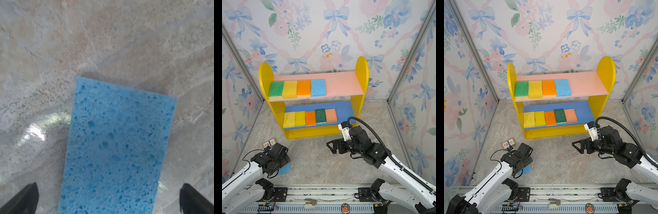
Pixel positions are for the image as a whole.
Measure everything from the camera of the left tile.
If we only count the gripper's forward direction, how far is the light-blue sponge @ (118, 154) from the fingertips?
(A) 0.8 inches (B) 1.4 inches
A

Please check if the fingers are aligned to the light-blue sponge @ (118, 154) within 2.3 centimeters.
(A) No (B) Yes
B

